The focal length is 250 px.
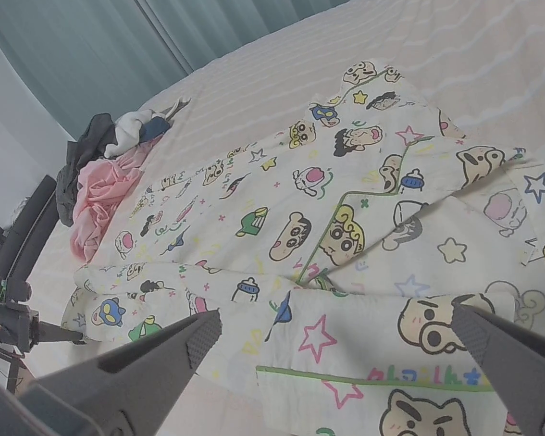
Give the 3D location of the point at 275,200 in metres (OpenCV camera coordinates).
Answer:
(0.003, -0.020, 0.284)

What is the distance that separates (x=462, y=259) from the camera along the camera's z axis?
14.7cm

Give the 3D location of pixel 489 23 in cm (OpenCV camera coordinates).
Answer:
(29.2, -27.3, 19.6)

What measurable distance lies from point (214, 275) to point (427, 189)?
0.21 meters

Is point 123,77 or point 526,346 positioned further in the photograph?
point 123,77

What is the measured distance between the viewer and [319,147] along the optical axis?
0.29m

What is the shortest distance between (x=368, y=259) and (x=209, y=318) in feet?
0.44

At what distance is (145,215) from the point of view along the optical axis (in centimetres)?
45.3

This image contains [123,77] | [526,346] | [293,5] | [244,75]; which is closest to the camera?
[526,346]

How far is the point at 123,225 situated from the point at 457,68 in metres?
0.65

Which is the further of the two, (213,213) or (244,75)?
(244,75)

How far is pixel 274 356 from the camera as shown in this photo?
0.497 feet

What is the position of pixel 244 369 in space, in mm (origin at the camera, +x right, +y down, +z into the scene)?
(-27, 122, 190)

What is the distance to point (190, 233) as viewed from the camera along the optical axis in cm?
32.7

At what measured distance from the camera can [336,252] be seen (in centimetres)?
19.5

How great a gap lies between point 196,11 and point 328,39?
1127 millimetres

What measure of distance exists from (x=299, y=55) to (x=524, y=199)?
2.123 ft

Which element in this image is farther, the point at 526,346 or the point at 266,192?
the point at 266,192

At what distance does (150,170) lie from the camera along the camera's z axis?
1.975ft

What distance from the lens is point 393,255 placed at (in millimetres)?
174

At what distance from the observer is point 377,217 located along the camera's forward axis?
188mm

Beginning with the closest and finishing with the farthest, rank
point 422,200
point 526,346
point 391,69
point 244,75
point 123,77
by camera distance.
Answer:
1. point 526,346
2. point 422,200
3. point 391,69
4. point 244,75
5. point 123,77

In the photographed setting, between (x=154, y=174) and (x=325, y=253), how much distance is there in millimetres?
499
